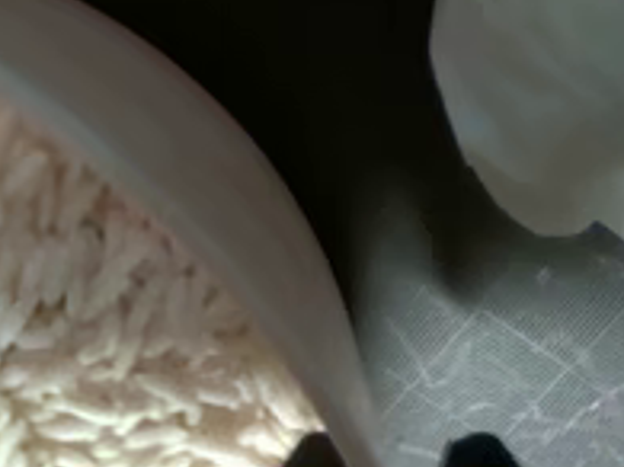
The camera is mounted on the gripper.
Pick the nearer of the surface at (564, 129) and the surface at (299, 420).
The surface at (564, 129).
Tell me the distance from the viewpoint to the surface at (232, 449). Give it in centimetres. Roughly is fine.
11 cm.
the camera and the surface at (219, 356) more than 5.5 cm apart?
Yep.
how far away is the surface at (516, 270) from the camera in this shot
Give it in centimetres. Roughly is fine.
11 cm.
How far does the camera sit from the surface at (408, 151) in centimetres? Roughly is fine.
11 cm.
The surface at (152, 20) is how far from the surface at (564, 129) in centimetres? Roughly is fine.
5 cm.
